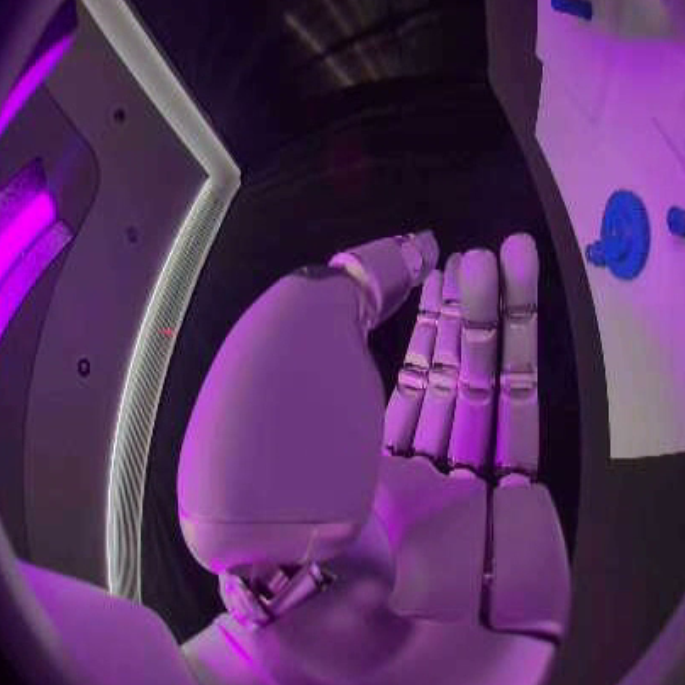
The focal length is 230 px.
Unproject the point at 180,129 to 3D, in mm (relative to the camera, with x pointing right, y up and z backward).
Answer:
(-1253, 1225, -1184)

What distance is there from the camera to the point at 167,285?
3.989ft

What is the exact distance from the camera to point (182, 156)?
1222 millimetres

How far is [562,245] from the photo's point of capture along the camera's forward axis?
226mm

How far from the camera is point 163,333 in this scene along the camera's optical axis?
120.6 centimetres

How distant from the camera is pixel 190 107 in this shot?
3.965 feet

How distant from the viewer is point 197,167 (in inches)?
51.60

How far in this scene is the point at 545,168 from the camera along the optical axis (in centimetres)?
23.3

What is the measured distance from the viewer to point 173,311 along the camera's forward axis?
4.096ft

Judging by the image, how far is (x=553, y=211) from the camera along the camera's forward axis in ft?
0.77

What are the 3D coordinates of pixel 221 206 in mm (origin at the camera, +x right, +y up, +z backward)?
(-903, 775, -1439)

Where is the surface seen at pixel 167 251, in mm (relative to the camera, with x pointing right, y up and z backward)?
(-1154, 443, -1211)
